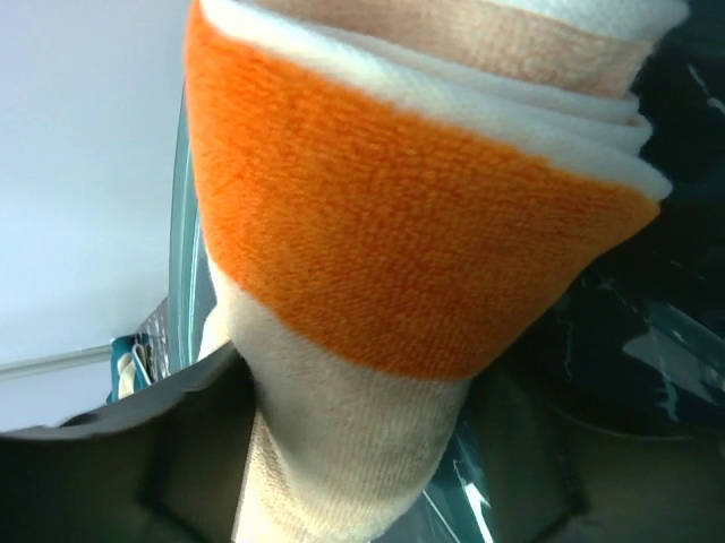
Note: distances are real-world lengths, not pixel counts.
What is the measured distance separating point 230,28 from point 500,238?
0.054 meters

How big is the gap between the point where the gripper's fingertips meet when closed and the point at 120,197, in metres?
0.220

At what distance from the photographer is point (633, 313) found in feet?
0.381

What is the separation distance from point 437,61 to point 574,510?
0.071 metres

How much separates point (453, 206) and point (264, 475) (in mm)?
94

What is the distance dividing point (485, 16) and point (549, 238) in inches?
1.39

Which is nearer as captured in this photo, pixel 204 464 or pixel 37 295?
pixel 204 464

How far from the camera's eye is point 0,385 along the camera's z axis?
2.732ft

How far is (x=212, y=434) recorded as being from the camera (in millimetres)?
94

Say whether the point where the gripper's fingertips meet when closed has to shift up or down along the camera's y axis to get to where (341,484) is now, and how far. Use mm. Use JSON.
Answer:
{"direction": "down", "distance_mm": 34}

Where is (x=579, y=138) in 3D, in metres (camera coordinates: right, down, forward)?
(0.033, -0.021, 0.068)

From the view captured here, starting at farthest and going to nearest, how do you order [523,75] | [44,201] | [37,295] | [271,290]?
1. [37,295]
2. [44,201]
3. [271,290]
4. [523,75]

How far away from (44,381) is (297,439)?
3.282 ft

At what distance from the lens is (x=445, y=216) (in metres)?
0.071

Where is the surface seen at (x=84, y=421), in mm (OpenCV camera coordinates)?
(-47, 24, 72)

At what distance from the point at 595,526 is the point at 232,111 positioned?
8.5 centimetres

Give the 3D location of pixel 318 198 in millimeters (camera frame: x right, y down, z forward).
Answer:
(-8, -13, 74)

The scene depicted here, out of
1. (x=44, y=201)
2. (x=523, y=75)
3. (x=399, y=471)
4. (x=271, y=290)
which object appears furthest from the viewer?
(x=44, y=201)

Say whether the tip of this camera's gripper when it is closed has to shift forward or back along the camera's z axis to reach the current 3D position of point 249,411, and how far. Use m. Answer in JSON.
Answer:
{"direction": "back", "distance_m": 0.025}

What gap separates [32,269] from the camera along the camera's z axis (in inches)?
14.62

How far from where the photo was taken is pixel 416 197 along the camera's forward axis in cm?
7.0

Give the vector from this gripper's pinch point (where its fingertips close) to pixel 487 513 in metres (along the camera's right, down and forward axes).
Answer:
(0.047, 0.069, 0.015)

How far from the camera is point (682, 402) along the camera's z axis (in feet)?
0.356

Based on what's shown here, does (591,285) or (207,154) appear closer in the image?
(207,154)

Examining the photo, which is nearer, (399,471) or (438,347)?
(438,347)

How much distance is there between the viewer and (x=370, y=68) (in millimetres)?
64

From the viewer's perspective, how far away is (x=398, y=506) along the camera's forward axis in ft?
0.397
